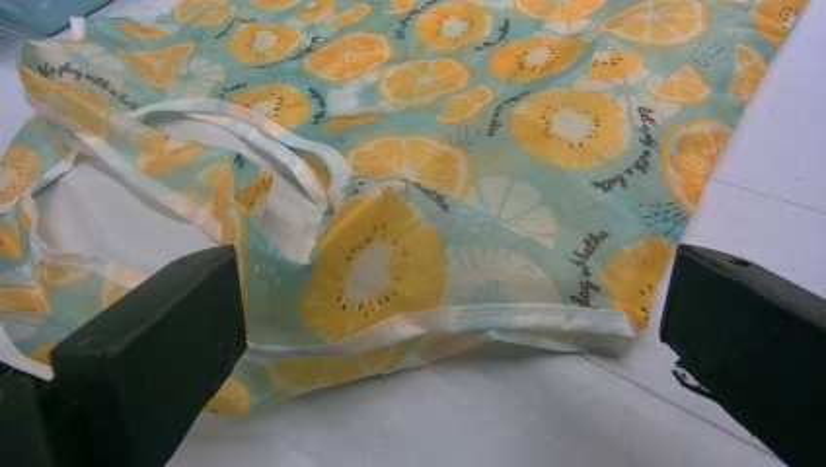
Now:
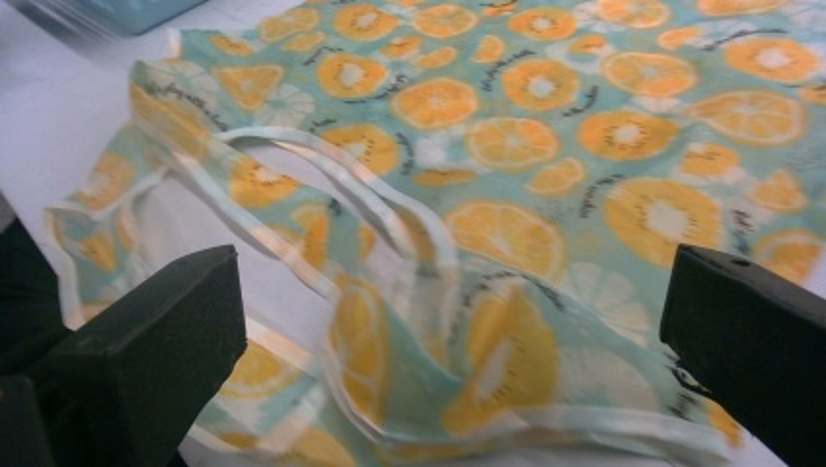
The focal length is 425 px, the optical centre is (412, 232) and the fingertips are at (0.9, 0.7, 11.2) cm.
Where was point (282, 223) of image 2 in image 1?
[189, 185]
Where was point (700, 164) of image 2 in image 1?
[604, 70]
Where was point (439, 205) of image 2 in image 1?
[342, 143]
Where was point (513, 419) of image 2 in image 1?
[405, 326]
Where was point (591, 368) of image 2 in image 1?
[483, 265]
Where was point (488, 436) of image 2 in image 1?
[377, 346]
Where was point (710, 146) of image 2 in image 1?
[613, 53]
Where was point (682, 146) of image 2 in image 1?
[588, 57]
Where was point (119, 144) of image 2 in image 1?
[25, 136]
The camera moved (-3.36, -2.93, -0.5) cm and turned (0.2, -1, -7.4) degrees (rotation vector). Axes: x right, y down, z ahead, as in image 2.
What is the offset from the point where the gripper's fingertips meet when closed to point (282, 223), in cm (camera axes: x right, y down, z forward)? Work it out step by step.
In image 1: (189, 185)
Lens distortion: small
Without the rotation = (189, 185) rotated by (-0.2, 1, 7.4) degrees = (206, 159)
Parallax in x = 206 - 282 = -76 px
Pixels from centre = 206 - 412 = -206 px
Depth = (focal length * move right - pixels from centre * move ahead) / parallax = (425 * (-3.36) - (-206) * (-0.5)) / (-76) = (-1428 - 103) / (-76) = -1531 / (-76) = 20.1 cm
Right of the camera = (x - centre x) * depth / focal length = (282 - 412) * 20.1 / 425 = -6.1 cm
Down from the camera = (y - centre y) * depth / focal length = (223 - 232) * 20.1 / 425 = -0.4 cm
From the fingertips = (right, down, depth) - fingertips = (-6.1, -0.4, 20.1) - (0.9, 0.7, 11.2) = (-7.0, -1.1, 8.9) cm
Between the fingers? no
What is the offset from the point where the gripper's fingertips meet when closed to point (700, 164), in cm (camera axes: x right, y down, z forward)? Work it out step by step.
In image 1: (604, 70)
Lens distortion: small
Without the rotation = (604, 70) rotated by (-0.2, 1, 7.4) degrees = (632, 97)
Parallax in x = 632 - 700 = -68 px
Pixels from centre = 632 - 412 = 220 px
Depth = (focal length * move right - pixels from centre * move ahead) / parallax = (425 * (-3.36) - 220 * (-0.5)) / (-68) = (-1428 - (-110)) / (-68) = -1318 / (-68) = 19.4 cm
Right of the camera ~ 13.3 cm
Down from the camera ~ -3.2 cm
From the fingertips = (right, down, depth) - fingertips = (13.3, -3.2, 19.4) - (0.9, 0.7, 11.2) = (12.4, -3.9, 8.2) cm
Between the fingers? no
